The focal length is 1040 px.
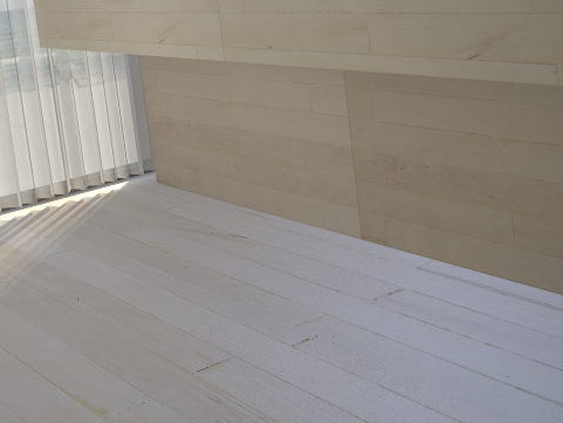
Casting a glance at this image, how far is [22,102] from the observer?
3777 millimetres

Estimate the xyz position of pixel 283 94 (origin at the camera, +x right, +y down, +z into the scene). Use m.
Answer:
(0.01, -0.36, 3.21)

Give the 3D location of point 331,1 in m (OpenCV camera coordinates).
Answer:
(0.11, -0.47, 2.29)

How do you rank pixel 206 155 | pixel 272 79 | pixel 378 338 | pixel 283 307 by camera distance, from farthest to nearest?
pixel 206 155, pixel 272 79, pixel 283 307, pixel 378 338

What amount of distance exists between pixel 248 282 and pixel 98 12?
102 cm

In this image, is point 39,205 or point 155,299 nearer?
point 155,299

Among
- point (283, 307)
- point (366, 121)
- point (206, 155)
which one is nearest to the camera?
point (283, 307)

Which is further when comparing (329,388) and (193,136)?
(193,136)

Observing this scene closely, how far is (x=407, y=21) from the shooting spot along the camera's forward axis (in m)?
2.11

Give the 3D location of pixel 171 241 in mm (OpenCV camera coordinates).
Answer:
(-344, 93, 3270)

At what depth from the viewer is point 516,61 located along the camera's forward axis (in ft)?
6.27

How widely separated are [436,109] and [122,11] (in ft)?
3.37

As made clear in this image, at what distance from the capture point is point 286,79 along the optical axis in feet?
10.4

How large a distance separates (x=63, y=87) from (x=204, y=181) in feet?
2.14

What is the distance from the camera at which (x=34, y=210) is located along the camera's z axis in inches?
151

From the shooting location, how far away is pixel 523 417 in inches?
78.3

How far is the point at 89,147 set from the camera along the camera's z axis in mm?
3929

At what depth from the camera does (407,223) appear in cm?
290

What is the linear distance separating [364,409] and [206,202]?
1.70 meters

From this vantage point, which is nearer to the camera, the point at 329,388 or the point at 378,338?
the point at 329,388

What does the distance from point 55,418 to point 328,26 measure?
3.35ft

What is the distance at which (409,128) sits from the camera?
2.79m

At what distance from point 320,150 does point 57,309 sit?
2.96 feet
